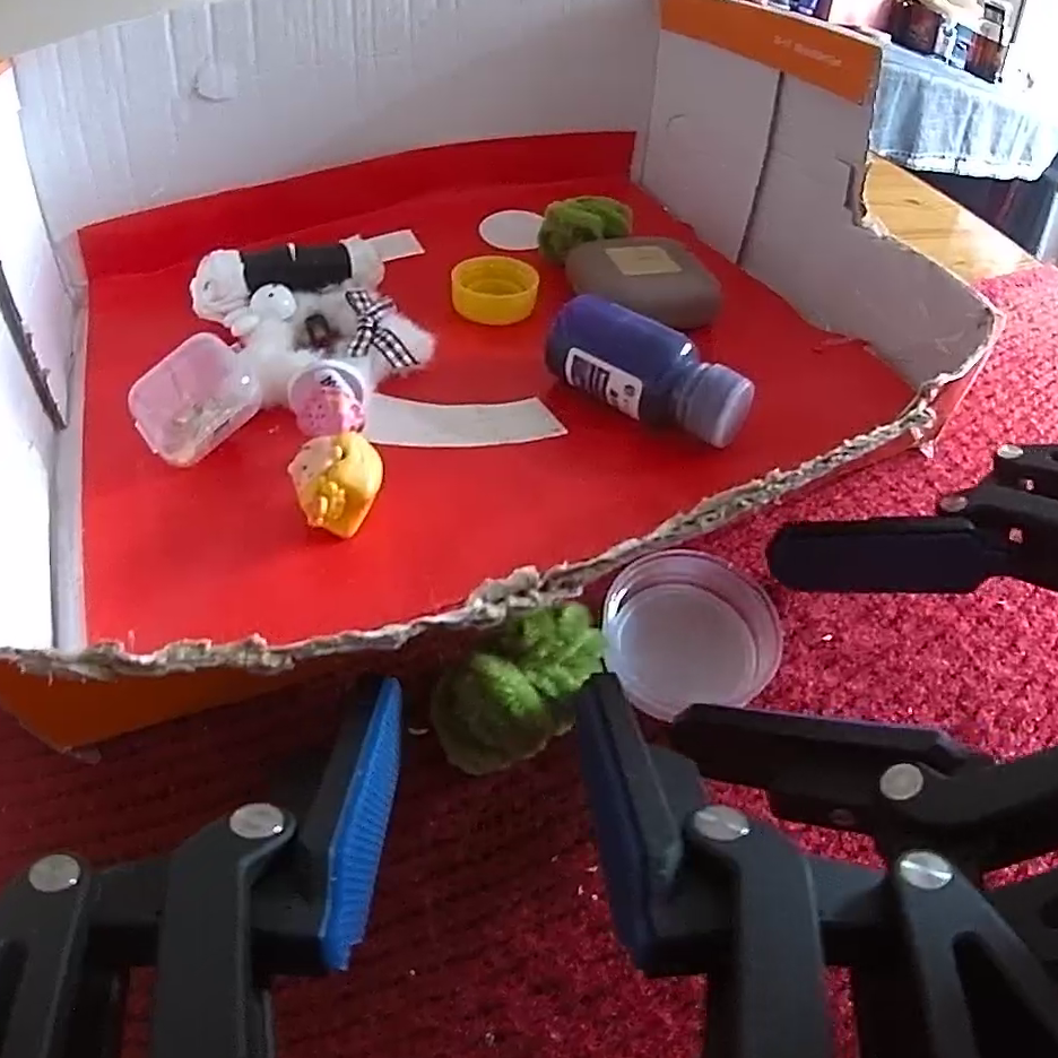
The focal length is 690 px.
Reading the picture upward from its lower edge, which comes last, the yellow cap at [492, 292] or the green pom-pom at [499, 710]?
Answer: The yellow cap
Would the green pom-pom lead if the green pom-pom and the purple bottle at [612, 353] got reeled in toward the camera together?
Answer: Yes
